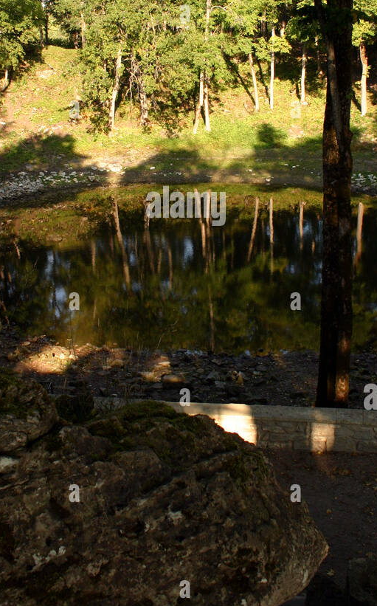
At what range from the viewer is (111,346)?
16.3 meters

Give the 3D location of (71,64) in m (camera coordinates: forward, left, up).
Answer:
(41.99, 7.88, 15.98)

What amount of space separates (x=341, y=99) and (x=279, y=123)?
1353 inches

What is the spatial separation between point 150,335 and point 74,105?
1125 inches

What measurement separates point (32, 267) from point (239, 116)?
26.4 m

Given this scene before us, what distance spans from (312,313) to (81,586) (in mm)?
15288

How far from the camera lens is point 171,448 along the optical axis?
5377 millimetres

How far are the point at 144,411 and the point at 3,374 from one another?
1.45 m

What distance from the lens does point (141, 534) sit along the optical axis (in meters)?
4.75

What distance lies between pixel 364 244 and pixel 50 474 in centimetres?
2250

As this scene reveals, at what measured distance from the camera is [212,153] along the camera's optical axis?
130 ft

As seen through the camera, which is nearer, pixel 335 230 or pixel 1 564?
pixel 1 564

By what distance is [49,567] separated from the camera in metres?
4.46

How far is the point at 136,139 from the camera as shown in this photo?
40655 millimetres

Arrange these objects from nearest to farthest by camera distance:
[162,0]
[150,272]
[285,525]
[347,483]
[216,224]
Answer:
[285,525], [347,483], [150,272], [216,224], [162,0]

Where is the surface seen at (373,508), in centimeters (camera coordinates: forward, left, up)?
(813, -225, -247)

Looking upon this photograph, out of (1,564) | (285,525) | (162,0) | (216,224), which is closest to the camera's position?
(1,564)

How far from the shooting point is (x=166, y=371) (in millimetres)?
14819

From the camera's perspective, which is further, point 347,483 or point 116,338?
point 116,338

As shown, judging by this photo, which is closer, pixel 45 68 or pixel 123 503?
pixel 123 503

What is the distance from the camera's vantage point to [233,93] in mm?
46874

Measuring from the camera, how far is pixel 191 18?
38170mm

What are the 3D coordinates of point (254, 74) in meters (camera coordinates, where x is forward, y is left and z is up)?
(43.28, -4.53, 15.78)
